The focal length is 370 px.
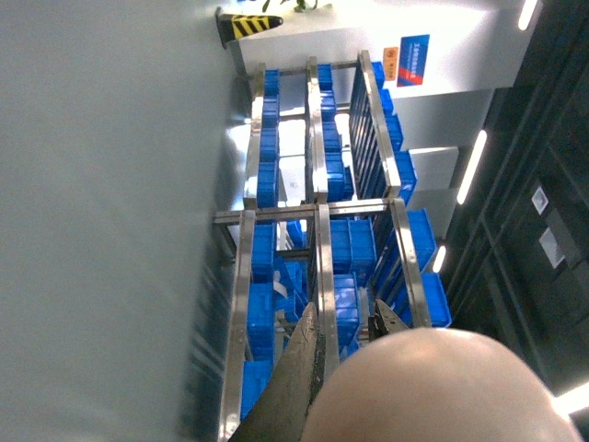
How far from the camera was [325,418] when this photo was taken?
7.3 cm

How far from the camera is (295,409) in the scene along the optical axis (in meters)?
0.073

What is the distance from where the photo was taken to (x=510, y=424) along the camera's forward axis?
6.6 centimetres

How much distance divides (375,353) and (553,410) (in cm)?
3.5

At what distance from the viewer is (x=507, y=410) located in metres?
0.067

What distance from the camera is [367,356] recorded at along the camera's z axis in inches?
3.22

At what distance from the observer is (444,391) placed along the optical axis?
7.0 cm

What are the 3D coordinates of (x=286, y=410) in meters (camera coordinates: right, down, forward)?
(-0.003, 0.035, 0.072)

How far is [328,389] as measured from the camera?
79 mm

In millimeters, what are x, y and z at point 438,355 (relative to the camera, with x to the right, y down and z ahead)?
(28, 26, 76)

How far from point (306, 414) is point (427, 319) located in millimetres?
2161

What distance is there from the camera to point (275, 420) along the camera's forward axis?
2.73 inches

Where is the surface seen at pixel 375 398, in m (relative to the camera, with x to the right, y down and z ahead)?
(0.014, 0.033, 0.072)

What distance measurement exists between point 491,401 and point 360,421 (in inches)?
0.96

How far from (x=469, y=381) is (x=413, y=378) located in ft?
0.034

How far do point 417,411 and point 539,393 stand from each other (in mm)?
25

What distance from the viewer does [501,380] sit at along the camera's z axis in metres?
0.071
